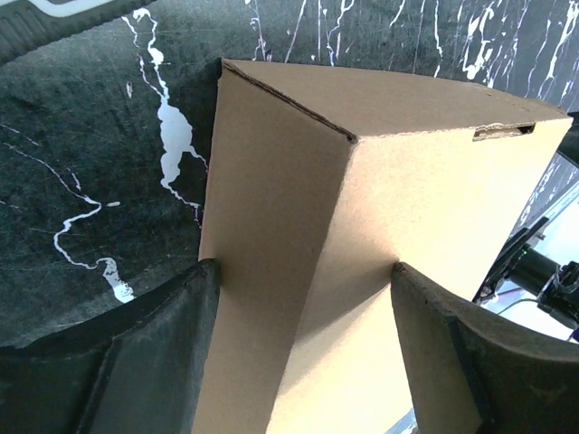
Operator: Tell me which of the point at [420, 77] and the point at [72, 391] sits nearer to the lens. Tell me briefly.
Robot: The point at [72, 391] is in front.
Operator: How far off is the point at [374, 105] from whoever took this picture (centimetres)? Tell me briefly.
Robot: Looks like 11.6 cm.
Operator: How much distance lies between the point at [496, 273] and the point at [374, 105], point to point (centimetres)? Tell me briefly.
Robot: About 57.2 cm, straight-line.
